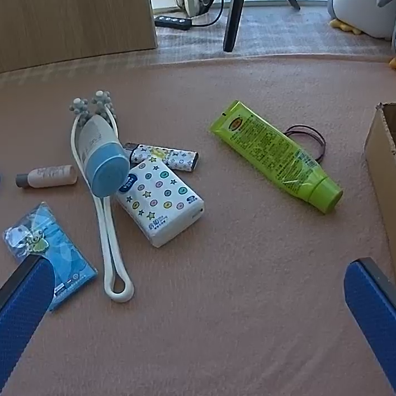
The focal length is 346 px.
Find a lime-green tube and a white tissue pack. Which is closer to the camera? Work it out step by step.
Lime-green tube: pixel (275, 157), depth ≈ 32.9 cm
White tissue pack: pixel (160, 205), depth ≈ 29.3 cm
Compare the depths: 29.3 < 32.9
Answer: white tissue pack
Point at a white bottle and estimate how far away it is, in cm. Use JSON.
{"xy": [101, 152], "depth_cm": 29.0}
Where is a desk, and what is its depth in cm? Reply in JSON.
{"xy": [252, 331], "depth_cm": 24.0}
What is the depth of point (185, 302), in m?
0.262
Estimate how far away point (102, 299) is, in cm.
26.8
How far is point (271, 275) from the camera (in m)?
0.269
